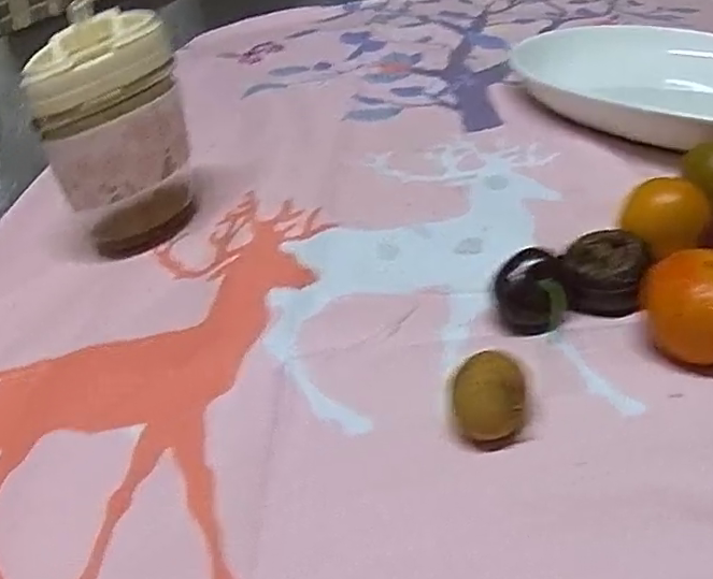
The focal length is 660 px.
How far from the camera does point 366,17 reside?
0.721 meters

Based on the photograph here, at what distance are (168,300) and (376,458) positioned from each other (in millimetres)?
147

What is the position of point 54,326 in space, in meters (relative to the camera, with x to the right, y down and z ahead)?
(-0.149, 0.010, 0.301)

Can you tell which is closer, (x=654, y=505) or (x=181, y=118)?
(x=654, y=505)

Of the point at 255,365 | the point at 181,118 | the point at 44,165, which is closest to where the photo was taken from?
the point at 255,365

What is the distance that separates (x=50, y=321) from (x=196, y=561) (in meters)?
0.181

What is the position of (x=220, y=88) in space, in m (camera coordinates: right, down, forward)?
(-0.129, -0.183, 0.576)

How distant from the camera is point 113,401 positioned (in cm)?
24.3

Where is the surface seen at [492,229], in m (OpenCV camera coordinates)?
(0.060, -0.028, 0.294)

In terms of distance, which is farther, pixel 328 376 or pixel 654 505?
pixel 328 376

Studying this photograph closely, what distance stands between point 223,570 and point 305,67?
1.644ft

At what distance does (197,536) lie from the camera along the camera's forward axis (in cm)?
18.3

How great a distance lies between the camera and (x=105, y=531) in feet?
0.629

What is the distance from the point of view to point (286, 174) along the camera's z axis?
1.252ft

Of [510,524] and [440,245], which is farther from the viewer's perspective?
[440,245]

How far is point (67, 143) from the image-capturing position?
1.009ft

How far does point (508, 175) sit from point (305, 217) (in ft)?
0.348

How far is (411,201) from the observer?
1.079 ft

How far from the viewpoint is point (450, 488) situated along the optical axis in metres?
0.178

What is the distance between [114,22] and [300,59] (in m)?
0.300

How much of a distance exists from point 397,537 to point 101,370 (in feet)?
0.511

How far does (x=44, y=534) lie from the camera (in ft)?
0.640

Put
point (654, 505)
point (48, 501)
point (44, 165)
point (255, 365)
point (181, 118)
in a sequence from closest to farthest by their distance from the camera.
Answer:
1. point (654, 505)
2. point (48, 501)
3. point (255, 365)
4. point (181, 118)
5. point (44, 165)
